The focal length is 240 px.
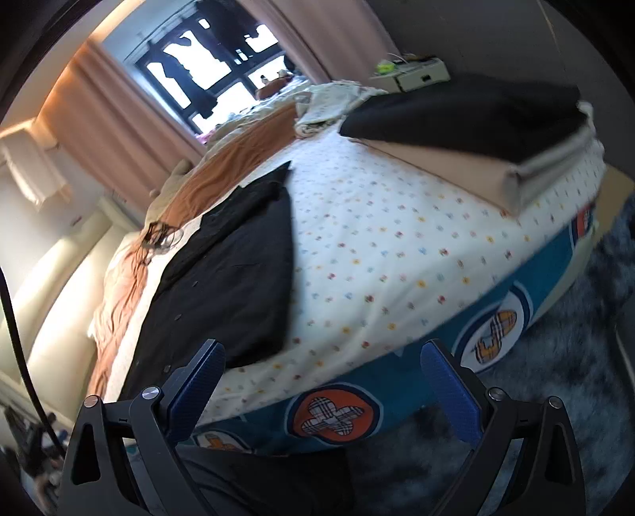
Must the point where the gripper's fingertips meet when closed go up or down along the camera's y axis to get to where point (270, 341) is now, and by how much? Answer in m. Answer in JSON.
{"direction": "down", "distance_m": 0.027}

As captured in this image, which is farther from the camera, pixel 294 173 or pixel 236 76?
pixel 236 76

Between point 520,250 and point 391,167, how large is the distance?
228mm

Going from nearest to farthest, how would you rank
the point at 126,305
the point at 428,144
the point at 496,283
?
the point at 496,283, the point at 428,144, the point at 126,305

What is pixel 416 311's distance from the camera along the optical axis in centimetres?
21.5

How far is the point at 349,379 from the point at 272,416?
5.63 inches

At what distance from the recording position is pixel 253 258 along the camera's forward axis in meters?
0.38

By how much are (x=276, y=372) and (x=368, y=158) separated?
375 millimetres

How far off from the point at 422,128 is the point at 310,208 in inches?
8.72

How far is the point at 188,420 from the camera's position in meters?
0.07

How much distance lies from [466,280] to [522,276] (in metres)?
0.11

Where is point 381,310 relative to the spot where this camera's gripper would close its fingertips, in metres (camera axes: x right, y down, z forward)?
(0.055, -0.002, 0.092)

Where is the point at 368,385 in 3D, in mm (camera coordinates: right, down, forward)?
(68, 163, 324)

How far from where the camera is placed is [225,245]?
494mm

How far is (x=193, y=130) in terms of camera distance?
210.2cm

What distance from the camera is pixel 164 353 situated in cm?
34.7

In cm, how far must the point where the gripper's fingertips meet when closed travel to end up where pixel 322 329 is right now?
10.9

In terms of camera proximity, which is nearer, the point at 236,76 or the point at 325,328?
the point at 325,328

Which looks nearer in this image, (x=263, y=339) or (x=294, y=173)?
(x=263, y=339)

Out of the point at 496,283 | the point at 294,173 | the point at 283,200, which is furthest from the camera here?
the point at 294,173

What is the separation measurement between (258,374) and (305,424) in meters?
0.19

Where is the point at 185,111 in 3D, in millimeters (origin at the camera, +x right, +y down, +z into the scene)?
(-1484, -1768, 1946)

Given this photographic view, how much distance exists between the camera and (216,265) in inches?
18.29

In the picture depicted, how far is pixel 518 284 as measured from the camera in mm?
232

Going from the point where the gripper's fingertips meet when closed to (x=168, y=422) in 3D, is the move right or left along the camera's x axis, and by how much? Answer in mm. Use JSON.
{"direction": "left", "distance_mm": 51}

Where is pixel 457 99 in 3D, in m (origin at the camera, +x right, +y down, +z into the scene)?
(0.120, -0.153, 0.150)

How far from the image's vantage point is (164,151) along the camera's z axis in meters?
1.44
